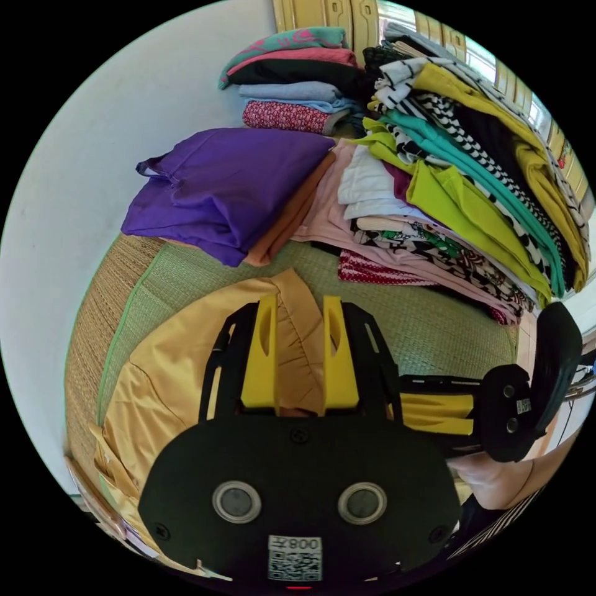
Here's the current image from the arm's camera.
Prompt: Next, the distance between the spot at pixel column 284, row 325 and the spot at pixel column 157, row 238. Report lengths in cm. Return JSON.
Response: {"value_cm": 38.6}

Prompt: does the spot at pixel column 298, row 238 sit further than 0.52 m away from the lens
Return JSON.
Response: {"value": false}

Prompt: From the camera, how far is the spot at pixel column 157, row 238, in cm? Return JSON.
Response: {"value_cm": 32.2}

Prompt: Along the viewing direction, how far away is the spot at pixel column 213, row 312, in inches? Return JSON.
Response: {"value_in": 10.4}

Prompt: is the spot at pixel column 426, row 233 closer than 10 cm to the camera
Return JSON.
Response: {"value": false}

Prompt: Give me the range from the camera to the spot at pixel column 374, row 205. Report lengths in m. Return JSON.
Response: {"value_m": 0.198}

